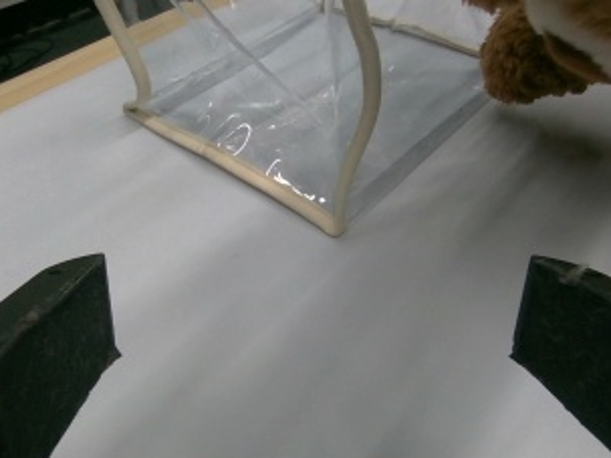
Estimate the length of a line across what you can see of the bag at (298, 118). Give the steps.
Actual size ~ 25.0 cm
Endpoints: (134, 118), (468, 118)
Size in the image = 468 - 134 = 334 px
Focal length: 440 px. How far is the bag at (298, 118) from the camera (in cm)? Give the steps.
Depth = focal length * actual size / size in the image = 440 * 25.0 / 334 = 32.9 cm
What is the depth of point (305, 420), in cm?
18.6
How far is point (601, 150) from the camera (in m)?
0.290
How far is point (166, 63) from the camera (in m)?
0.389
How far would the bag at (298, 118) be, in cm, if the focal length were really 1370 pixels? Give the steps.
Depth = focal length * actual size / size in the image = 1370 * 25.0 / 334 = 102.5 cm
